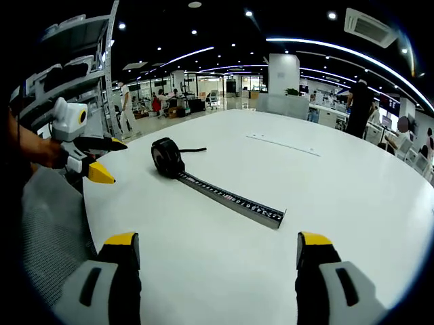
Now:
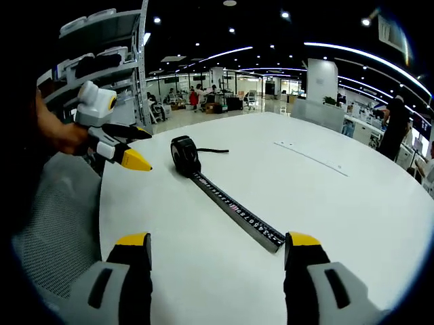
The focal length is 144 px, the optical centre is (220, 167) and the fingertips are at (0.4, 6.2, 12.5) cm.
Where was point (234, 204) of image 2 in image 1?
[227, 194]
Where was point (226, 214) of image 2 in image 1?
[221, 205]
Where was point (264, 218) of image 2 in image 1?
[259, 202]
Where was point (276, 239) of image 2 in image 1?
[275, 216]
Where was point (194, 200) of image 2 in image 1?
[183, 198]
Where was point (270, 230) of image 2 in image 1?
[267, 210]
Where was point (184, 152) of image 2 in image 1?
[168, 153]
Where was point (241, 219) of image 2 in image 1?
[237, 205]
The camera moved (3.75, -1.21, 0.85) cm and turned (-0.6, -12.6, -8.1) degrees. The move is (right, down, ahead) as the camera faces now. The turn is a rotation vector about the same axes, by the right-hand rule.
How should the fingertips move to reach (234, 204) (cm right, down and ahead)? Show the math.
Match in image 1: (227, 194)
Lens distortion: small
Without the rotation = (227, 194) rotated by (0.6, 12.6, 8.1) degrees = (255, 196)
Disparity in x = 255 - 234 = 21 px
Pixels from centre = 255 - 220 = 35 px
Depth = (focal length × move right - pixels from centre × move ahead) / disparity = (144 × 3.75 - 35 × 0.85) / 21 = (540 - 29.75) / 21 = 510.25 / 21 = 24.3 cm
Right of the camera ≈ 2.6 cm
Down from the camera ≈ 6.3 cm
From the fingertips = (right, down, depth) - fingertips = (2.6, 6.3, 24.3) - (0.4, 6.2, 12.5) = (2.2, 0.1, 11.8) cm
Between the fingers? no
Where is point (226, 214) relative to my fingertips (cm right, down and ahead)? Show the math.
Match in image 1: (221, 205)
Lens distortion: small
Without the rotation = (221, 205) rotated by (0.6, 12.6, 8.1) degrees = (248, 206)
Disparity in x = 248 - 226 = 22 px
Pixels from centre = 248 - 220 = 28 px
Depth = (focal length × move right - pixels from centre × move ahead) / disparity = (144 × 3.75 - 28 × 0.85) / 22 = (540 - 23.8) / 22 = 516.2 / 22 = 23.5 cm
Right of the camera ≈ 1.1 cm
Down from the camera ≈ 8.0 cm
From the fingertips = (right, down, depth) - fingertips = (1.1, 8.0, 23.5) - (0.4, 6.2, 12.5) = (0.7, 1.8, 11.0) cm
Between the fingers? no
